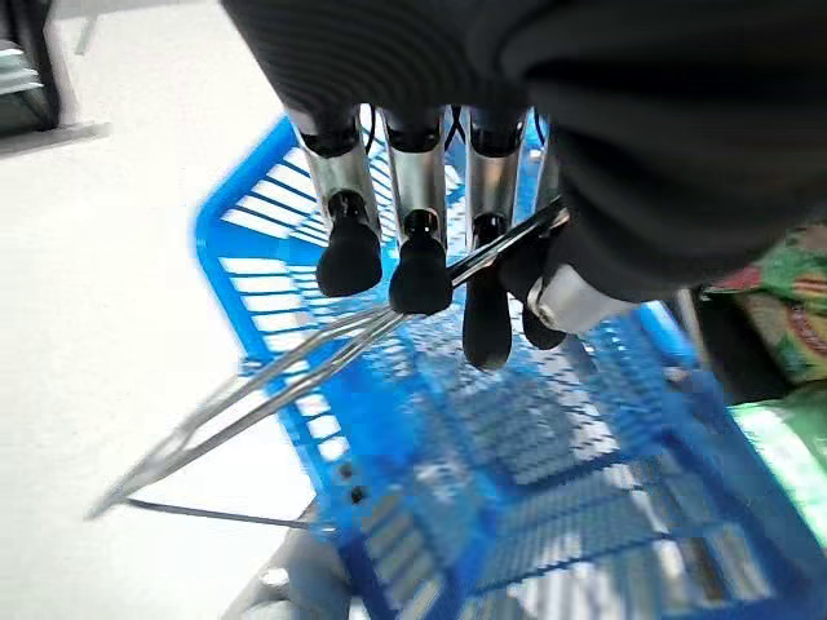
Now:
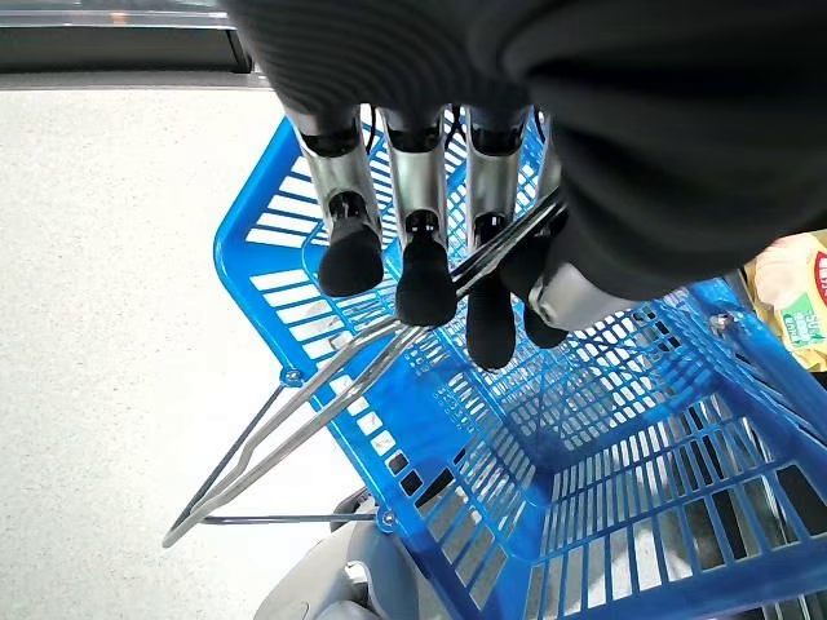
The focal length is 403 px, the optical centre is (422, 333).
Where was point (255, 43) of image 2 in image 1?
on the gripper
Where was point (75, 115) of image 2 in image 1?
out of view
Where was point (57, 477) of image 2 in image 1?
out of view
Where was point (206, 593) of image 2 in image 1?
out of view
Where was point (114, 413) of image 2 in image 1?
[25, 505]
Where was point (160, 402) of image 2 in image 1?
[72, 480]
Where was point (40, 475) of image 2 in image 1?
out of view
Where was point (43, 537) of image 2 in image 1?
out of view
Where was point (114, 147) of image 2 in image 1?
out of view
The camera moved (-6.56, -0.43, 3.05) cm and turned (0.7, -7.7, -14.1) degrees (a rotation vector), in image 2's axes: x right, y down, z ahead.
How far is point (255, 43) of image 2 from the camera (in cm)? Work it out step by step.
Match in image 1: it moves with the camera, so can't triangulate
Depth ≈ 7.1 cm
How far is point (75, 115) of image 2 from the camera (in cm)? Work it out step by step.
Match in image 1: out of view, so can't triangulate
Depth ≈ 68.2 cm
